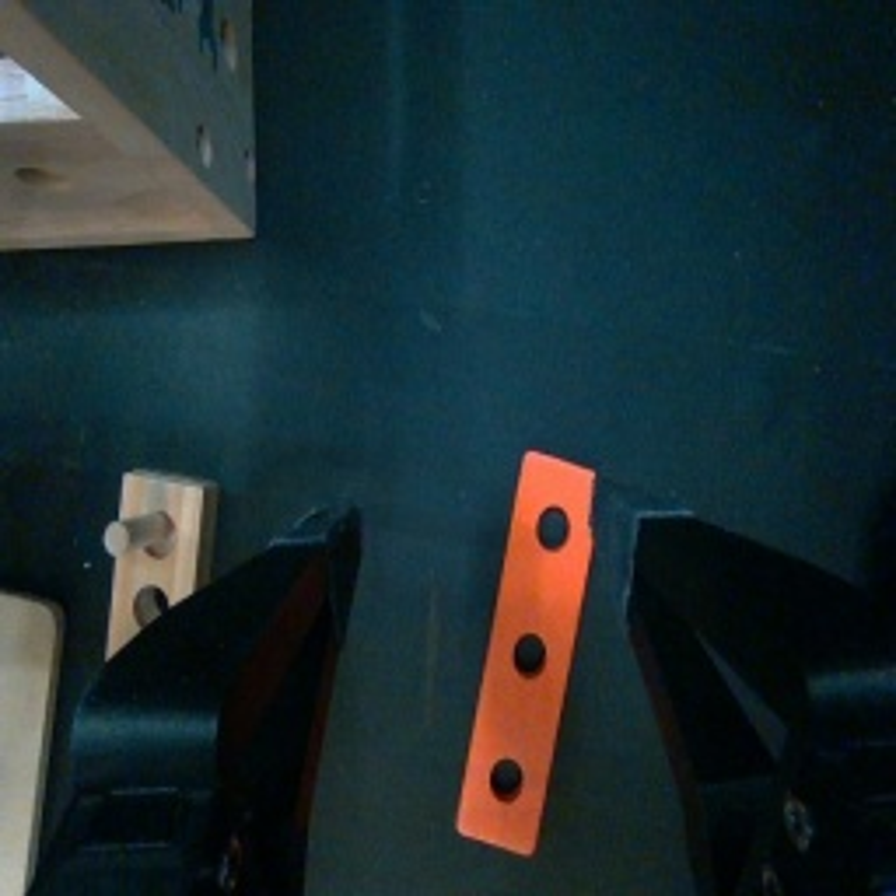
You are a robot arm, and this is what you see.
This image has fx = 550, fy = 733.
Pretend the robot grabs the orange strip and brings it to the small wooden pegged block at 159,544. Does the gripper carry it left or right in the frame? left
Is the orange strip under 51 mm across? yes
